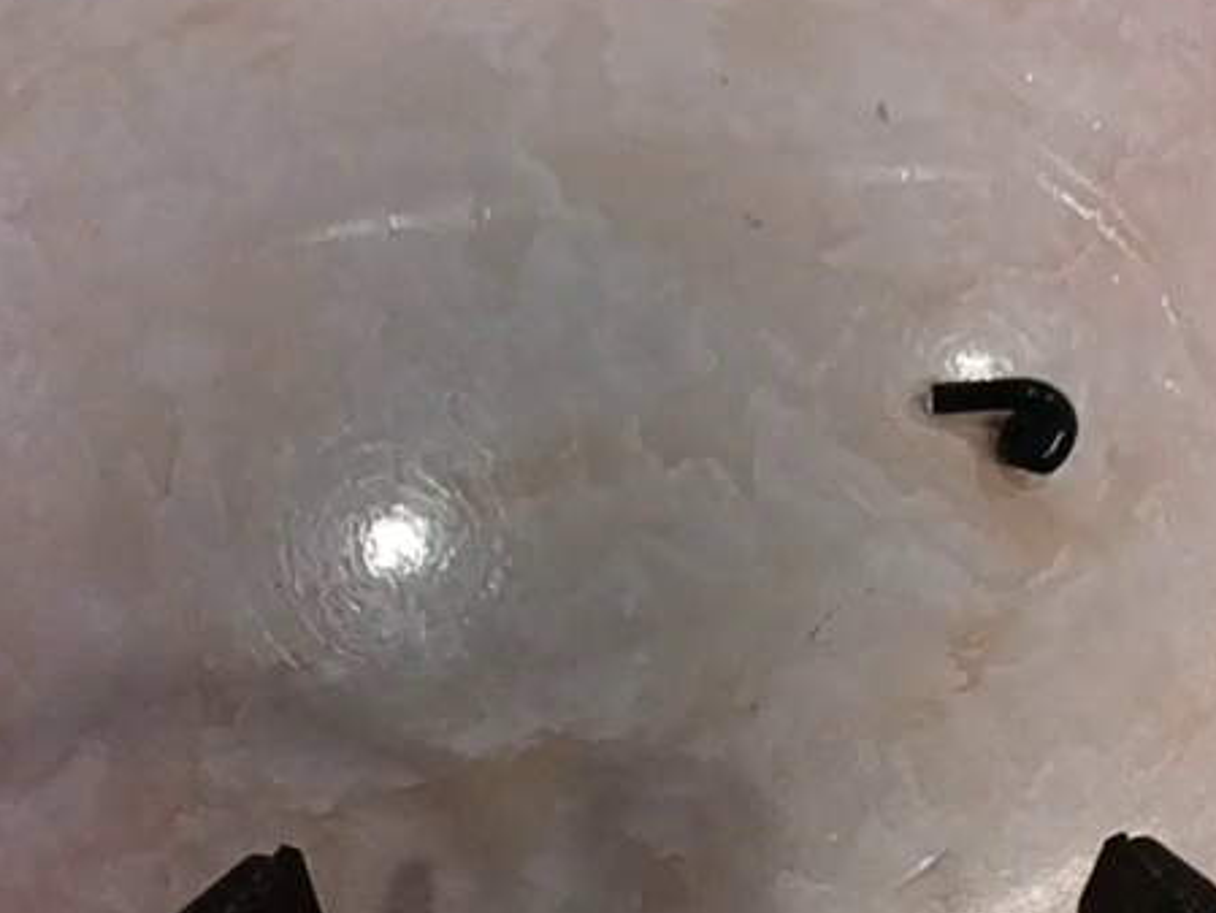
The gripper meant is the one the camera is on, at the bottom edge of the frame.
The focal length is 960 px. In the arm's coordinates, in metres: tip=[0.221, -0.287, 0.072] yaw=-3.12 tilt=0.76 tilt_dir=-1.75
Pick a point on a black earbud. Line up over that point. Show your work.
Black earbud: pixel (1038, 437)
Spot straight below the gripper: (628, 836)
Offset right in the picture ≈ 0.082 m
Offset up in the picture ≈ 0.072 m
Picture right, in the arm's axes = (cos(yaw), sin(yaw)) = (cos(-3.12), sin(-3.12)) = (-1.000, -0.022)
Picture up, in the arm's axes = (-sin(yaw), cos(yaw)) = (0.022, -1.000)
Move = offset right × picture right + offset up × picture up = 0.082 × (-1.000, -0.022) + 0.072 × (0.022, -1.000) = (-0.080, -0.074) m
Goal = tip + move = (0.221, -0.287) + (-0.080, -0.074) = (0.141, -0.361) m
Distance to move = √((-0.080)² + (-0.074)²) = 0.109 m
Lined up to begin with (within 0.02 m)? 0.109 ≥ 0.02, so no
